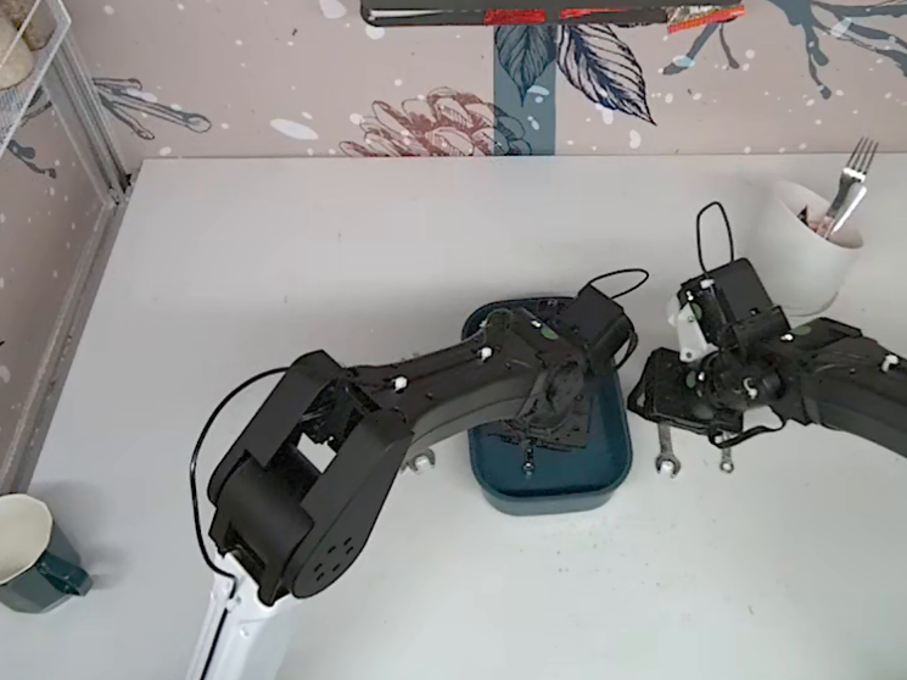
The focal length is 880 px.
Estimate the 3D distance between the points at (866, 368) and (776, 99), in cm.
66.6
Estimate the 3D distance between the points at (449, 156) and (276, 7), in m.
0.314
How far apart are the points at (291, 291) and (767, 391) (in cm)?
63.9
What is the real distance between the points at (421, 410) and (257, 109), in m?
0.755
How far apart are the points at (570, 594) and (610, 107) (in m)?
0.647
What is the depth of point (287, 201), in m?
1.229
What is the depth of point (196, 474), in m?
0.477
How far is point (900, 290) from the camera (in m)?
1.106
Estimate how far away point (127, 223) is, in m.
1.203
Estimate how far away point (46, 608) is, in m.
0.837
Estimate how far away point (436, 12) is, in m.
0.926
